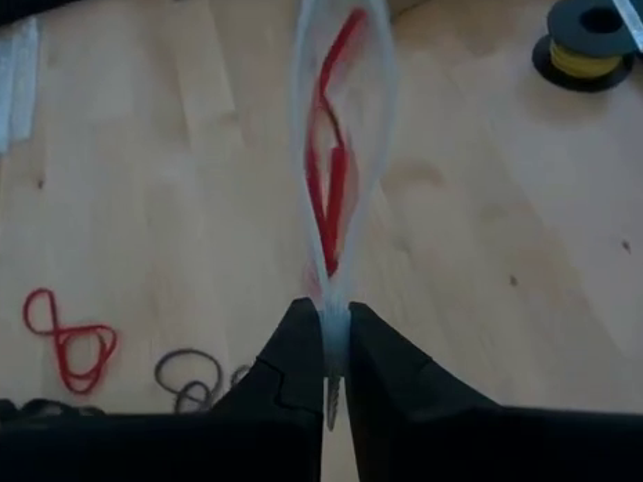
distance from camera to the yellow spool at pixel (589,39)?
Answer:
32.6 centimeters
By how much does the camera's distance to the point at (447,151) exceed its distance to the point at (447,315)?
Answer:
5.4 centimeters
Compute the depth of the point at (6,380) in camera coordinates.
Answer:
28.2 centimeters
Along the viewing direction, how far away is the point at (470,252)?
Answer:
29.7 centimeters
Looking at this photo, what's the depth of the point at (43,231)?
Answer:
33.4 centimeters
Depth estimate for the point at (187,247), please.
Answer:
31.6 centimeters
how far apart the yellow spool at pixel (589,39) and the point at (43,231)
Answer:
42.4 centimeters
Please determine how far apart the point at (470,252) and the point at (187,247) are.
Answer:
19.3 centimeters
